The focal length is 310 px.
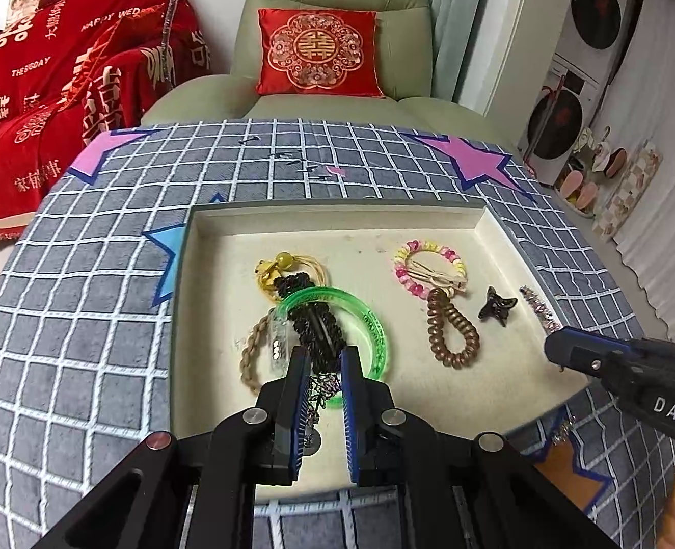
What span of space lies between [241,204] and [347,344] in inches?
5.52

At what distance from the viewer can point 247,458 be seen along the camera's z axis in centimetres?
6.2

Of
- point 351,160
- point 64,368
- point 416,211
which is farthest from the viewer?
point 351,160

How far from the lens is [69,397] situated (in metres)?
0.14

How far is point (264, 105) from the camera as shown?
30.58 inches

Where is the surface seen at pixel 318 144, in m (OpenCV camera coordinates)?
(-0.024, -0.175, 0.397)

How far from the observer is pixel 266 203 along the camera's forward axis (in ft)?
0.82

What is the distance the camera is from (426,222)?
301 mm

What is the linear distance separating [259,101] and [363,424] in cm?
94.2

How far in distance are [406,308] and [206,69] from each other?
150.7 cm

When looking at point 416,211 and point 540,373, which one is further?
point 416,211

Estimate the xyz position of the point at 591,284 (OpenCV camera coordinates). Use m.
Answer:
(0.334, 0.012, 0.314)

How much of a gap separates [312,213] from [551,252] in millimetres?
307

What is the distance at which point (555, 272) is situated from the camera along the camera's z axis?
307 millimetres

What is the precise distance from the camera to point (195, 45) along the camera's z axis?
1031mm

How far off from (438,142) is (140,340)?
50.6 cm

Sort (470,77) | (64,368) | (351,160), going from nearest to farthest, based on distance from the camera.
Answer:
1. (64,368)
2. (351,160)
3. (470,77)

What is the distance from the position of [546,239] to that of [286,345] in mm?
369

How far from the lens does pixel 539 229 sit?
1.208ft

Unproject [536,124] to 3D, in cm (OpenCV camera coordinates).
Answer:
(103.6, -77.2, 125.6)

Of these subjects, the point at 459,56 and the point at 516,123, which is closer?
the point at 459,56

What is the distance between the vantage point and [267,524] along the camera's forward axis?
12.6cm

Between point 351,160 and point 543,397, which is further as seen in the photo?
point 351,160
